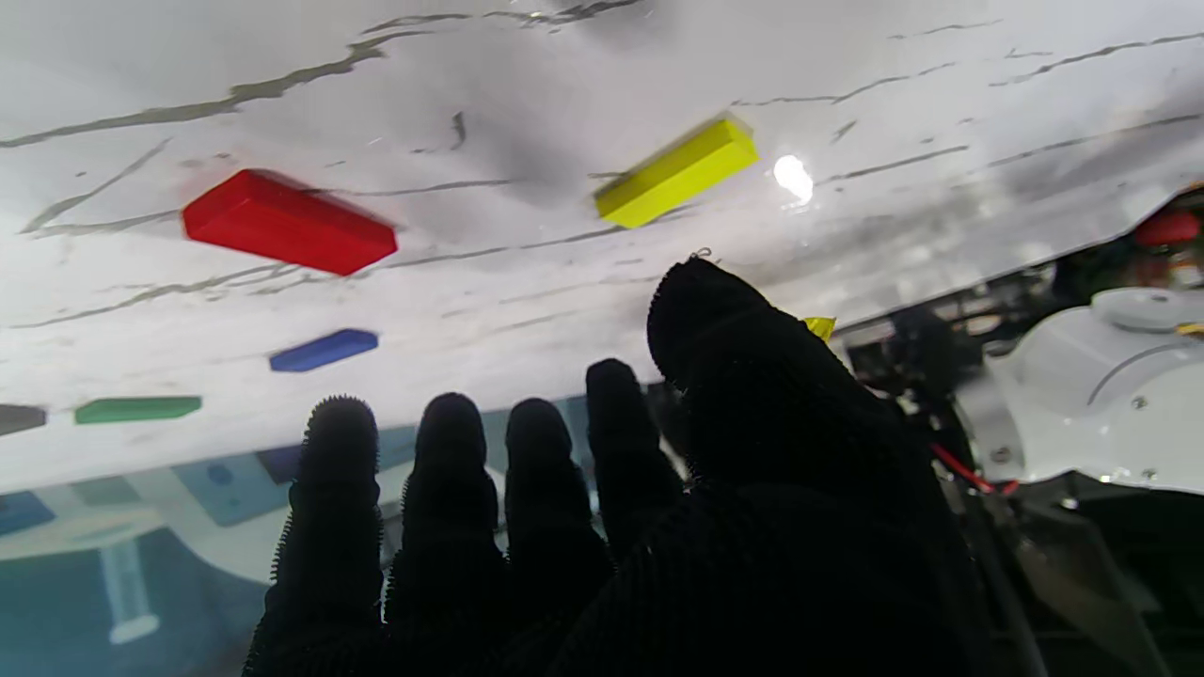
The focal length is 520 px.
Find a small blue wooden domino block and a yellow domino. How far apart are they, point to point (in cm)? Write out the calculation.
Small blue wooden domino block: pixel (349, 341), depth ≈ 21.4 cm
Yellow domino: pixel (717, 153), depth ≈ 13.3 cm
Gap across the image ≈ 14.2 cm
Depth gap = 21.4 - 13.3 = 8.1 cm
Straight-line distance = √(gap across the image² + depth gap²) = √(14.2² + 8.1²) = 16.3 cm
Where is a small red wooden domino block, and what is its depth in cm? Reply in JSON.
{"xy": [257, 217], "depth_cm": 10.5}
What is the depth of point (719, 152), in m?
0.13
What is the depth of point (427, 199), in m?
0.13
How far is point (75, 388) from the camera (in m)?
0.19
